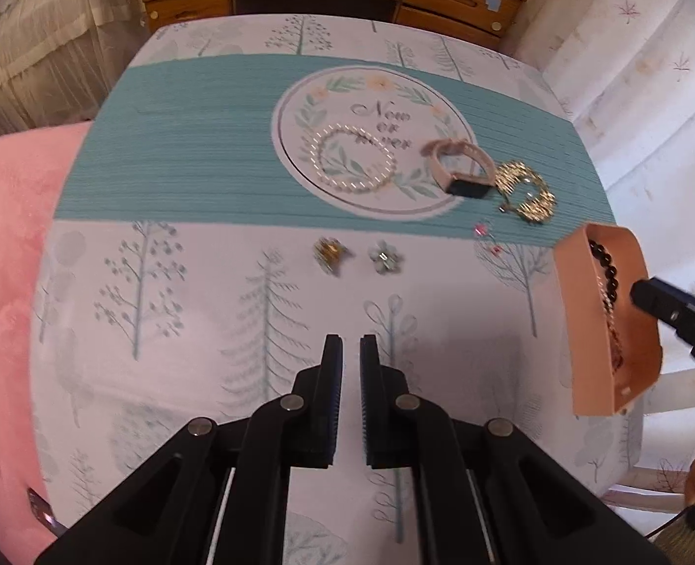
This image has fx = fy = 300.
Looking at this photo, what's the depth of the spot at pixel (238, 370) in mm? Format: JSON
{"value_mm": 185}
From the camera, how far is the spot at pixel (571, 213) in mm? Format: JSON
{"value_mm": 269}
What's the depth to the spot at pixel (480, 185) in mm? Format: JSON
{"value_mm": 232}
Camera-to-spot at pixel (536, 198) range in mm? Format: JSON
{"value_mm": 255}
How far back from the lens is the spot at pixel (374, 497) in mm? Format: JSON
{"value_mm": 171}
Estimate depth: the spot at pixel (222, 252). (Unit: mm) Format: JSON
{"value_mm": 205}
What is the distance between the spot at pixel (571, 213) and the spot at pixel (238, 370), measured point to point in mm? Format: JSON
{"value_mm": 365}
